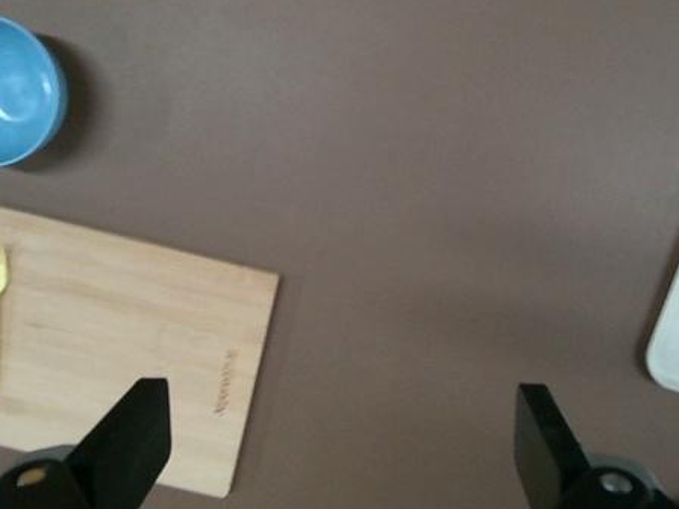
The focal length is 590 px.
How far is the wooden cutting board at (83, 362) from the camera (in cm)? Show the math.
True span: about 21.8 cm
Edges: (65, 442), (114, 236)
Span in pixels = sqrt((114 - 65)^2 + (442 - 236)^2) = 212 px
Depth = focal length * true span / span in pixels = 590 * 21.8 / 212 = 60.7 cm
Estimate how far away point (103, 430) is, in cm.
12.5
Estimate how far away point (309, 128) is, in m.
0.577
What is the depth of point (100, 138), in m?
0.576
